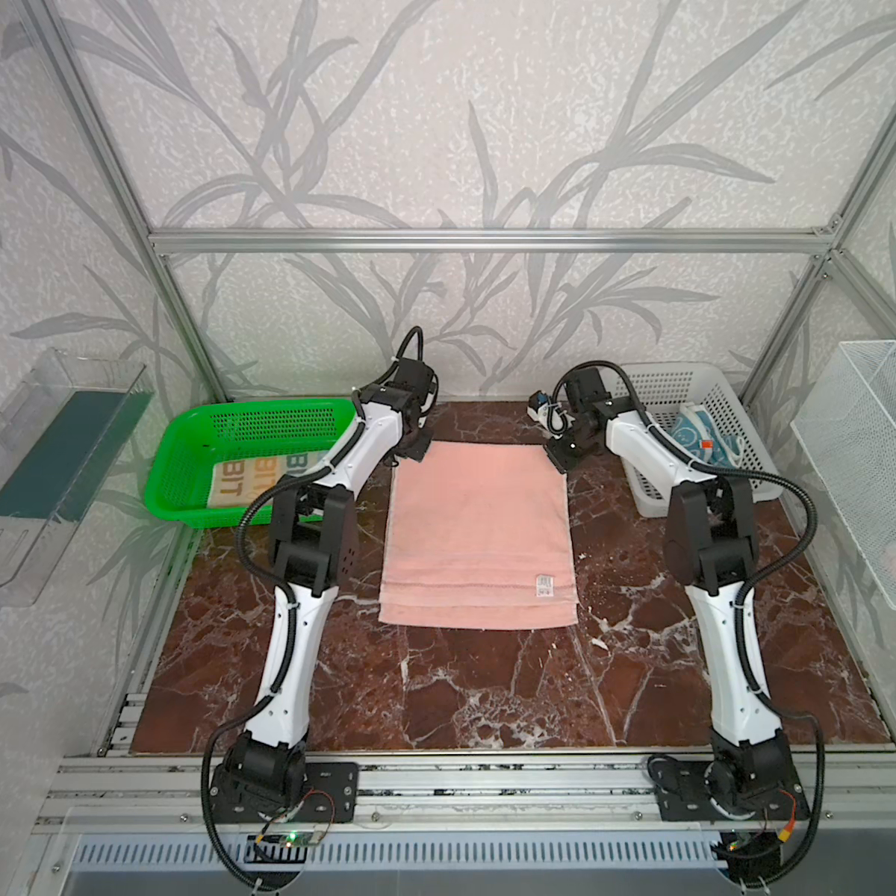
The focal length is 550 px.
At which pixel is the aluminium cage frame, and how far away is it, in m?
(166, 245), 0.955 m
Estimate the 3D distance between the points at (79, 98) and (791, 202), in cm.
111.8
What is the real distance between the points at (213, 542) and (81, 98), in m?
0.712
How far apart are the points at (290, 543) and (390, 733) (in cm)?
35.5
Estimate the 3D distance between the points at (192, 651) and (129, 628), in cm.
15.0
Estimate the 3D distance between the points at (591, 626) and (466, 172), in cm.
77.5
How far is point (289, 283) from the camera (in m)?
1.057
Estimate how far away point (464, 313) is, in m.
1.120
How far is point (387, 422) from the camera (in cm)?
76.0
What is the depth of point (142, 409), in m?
0.780
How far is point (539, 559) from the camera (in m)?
0.981
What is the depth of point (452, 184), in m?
0.913
